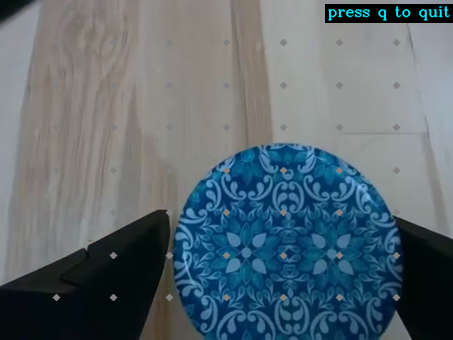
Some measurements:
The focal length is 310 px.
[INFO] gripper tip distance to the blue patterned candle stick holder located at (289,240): 0.024 meters
